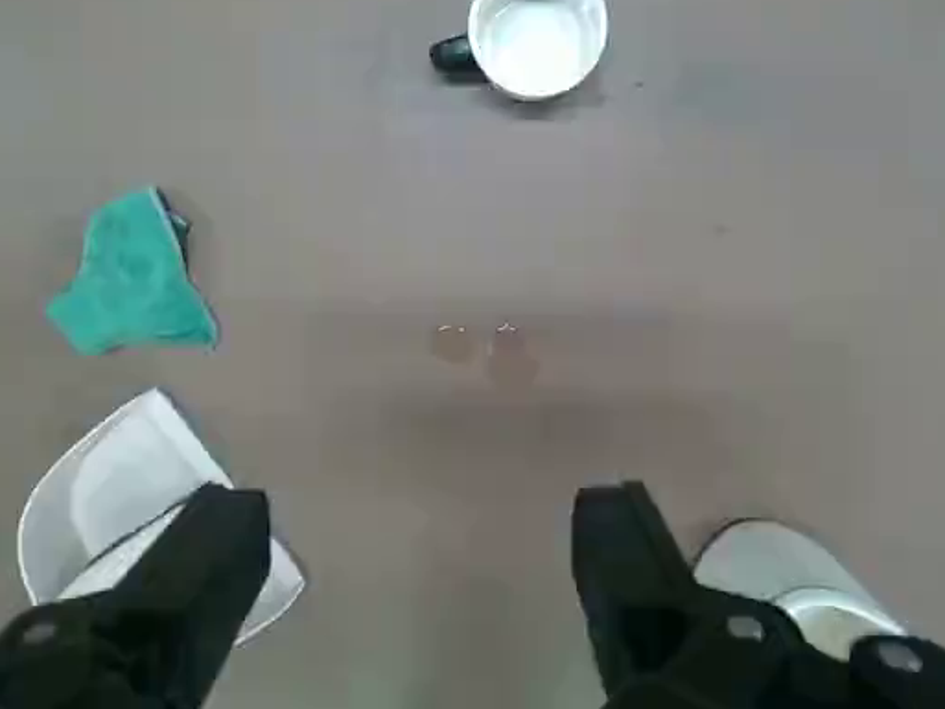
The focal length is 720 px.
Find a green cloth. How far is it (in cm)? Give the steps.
Position in the image: (131, 293)
Edges: (48, 306), (185, 264)
Span in the image = √((185 - 48)² + (306 - 264)²) = 143 px
True span ≈ 11.1 cm
Depth = focal length × true span / span in the image = 720 × 11.1 / 143 = 55.9 cm
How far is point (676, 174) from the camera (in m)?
0.59
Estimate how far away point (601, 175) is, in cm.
58.9
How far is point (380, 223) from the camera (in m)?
0.60
